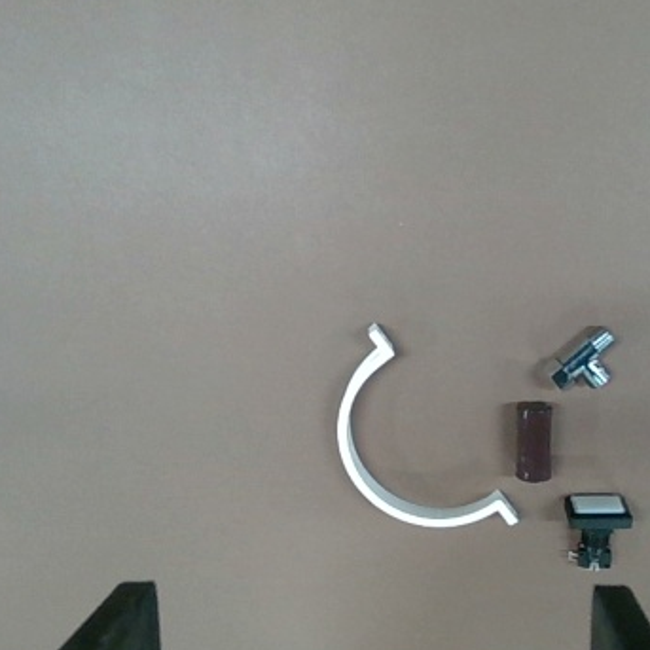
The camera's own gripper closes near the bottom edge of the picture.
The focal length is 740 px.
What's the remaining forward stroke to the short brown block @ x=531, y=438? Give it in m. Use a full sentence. To be level with the short brown block @ x=531, y=438, the gripper must still advance 0.423 metres.
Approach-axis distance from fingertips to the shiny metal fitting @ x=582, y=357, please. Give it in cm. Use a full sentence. The axial distance from the jaws to the shiny metal fitting @ x=582, y=357 is 42.1 centimetres.
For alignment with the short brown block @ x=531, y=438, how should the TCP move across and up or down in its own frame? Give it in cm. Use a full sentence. To center the short brown block @ x=531, y=438 on the tool axis, the gripper moves 9.8 centimetres to the right and 4.7 centimetres down.
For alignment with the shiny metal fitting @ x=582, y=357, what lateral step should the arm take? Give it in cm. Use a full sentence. The left/right gap between the gripper fingers and the shiny metal fitting @ x=582, y=357 measures 13.7 centimetres to the right.
